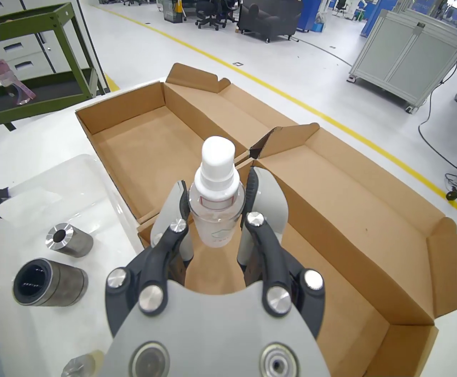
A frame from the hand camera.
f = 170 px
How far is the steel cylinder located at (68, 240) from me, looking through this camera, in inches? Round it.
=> 9
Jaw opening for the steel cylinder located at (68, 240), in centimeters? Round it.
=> 4
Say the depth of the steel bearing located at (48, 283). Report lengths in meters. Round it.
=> 0.17
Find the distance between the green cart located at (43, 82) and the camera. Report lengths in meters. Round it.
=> 0.88
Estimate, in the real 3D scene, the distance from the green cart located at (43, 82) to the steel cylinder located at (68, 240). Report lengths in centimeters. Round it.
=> 122
